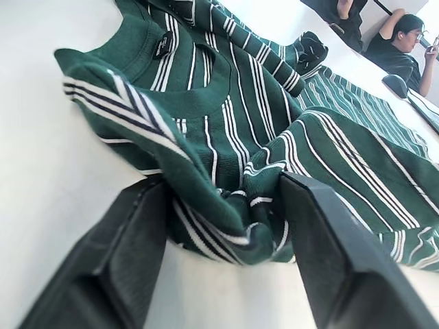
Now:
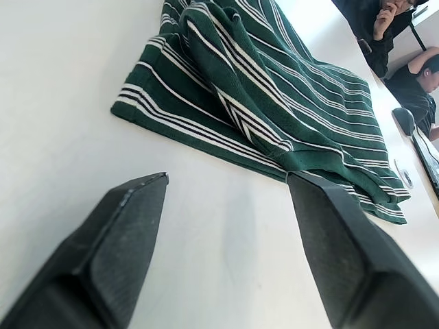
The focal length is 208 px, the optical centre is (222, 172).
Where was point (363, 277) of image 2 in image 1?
on the gripper
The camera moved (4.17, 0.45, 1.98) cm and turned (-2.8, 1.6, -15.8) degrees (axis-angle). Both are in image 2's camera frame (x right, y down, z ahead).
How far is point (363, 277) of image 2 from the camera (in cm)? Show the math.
In image 1: it moves with the camera, so can't triangulate
Depth ≈ 5.3 cm
